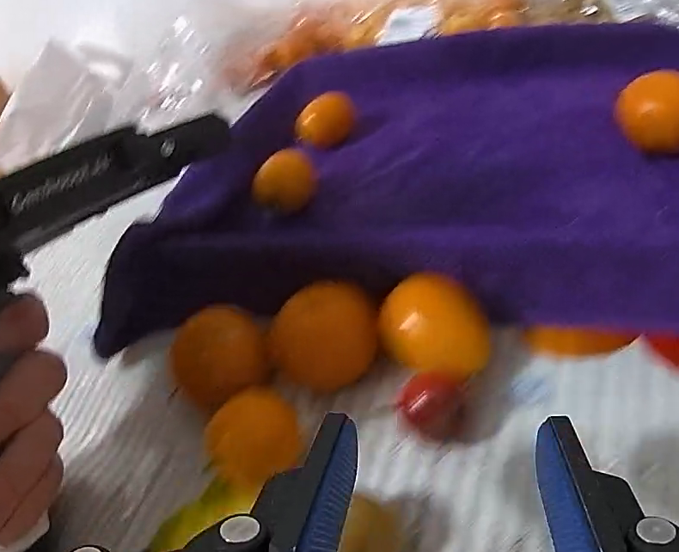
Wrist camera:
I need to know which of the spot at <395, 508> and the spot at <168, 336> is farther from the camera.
spot at <168, 336>
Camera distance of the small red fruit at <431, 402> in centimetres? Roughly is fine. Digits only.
15
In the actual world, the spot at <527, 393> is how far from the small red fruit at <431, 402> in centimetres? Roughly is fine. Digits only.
4
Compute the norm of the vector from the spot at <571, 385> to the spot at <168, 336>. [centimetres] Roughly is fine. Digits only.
19
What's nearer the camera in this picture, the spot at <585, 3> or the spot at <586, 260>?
spot at <586, 260>
